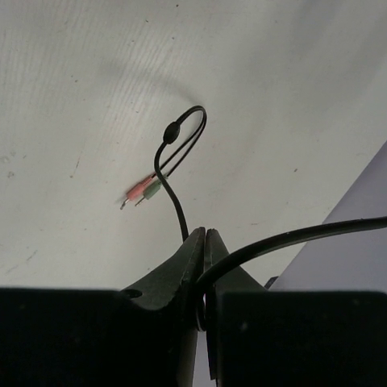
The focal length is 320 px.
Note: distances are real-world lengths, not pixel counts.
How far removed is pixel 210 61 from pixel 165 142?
3.55 inches

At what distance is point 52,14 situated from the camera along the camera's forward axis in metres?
0.219

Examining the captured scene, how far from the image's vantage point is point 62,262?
36.4cm

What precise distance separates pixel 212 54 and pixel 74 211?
0.205 metres

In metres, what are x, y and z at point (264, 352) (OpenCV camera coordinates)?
(0.007, 0.015, 0.029)

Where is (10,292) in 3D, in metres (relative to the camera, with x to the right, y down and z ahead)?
(-0.019, 0.011, 0.035)

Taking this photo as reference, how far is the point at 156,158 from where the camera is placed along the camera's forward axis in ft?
1.107

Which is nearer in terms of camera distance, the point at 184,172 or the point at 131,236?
the point at 184,172

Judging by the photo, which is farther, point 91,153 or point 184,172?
point 184,172

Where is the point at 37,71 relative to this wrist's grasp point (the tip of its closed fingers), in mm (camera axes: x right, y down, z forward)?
(-117, -107, 86)

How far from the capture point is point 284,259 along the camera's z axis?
69.4cm

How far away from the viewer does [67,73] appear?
0.807ft

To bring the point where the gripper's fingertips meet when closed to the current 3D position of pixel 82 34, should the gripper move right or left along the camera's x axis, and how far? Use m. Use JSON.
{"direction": "left", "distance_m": 0.085}

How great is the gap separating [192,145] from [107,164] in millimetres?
93

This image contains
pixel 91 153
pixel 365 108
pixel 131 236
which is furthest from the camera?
pixel 365 108

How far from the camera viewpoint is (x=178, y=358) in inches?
2.46

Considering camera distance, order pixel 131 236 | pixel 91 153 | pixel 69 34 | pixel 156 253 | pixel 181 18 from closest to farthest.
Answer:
pixel 69 34 < pixel 181 18 < pixel 91 153 < pixel 131 236 < pixel 156 253

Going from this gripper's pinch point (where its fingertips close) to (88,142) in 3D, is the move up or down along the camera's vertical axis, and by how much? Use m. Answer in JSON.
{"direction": "up", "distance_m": 0.064}

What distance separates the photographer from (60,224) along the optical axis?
1.082ft

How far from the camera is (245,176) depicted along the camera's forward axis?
432 mm

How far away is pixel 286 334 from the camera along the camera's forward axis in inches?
1.17

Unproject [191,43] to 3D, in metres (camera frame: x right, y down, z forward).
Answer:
(-0.001, -0.131, 0.277)

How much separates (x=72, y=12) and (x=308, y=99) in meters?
0.289

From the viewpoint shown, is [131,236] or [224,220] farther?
[224,220]

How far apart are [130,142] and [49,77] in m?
0.090

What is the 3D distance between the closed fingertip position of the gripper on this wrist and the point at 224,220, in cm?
32.8

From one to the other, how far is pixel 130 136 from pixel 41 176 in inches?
3.36
